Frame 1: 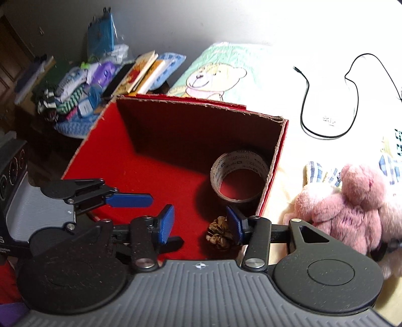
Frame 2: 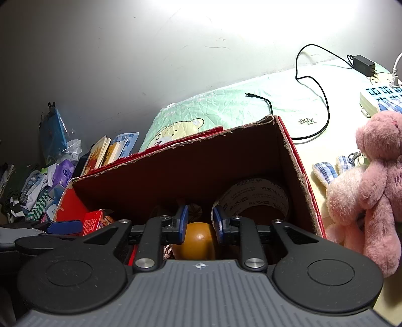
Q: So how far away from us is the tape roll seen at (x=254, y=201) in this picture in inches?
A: around 7.6 inches
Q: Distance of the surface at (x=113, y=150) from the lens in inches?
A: around 21.2 inches
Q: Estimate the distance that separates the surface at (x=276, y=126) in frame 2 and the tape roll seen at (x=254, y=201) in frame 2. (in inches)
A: around 3.4 inches
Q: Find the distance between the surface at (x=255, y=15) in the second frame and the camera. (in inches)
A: around 15.3 inches
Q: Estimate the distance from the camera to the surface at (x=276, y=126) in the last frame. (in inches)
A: around 5.6 inches
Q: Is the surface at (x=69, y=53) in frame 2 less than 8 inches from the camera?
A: no
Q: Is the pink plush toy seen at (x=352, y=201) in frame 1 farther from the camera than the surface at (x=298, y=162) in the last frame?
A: yes
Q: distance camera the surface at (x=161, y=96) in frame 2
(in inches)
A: around 23.3 inches
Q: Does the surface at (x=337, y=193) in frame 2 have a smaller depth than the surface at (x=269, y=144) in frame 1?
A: yes
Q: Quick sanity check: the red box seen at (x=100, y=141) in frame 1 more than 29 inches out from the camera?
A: no
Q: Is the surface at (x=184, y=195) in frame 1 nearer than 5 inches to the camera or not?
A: no
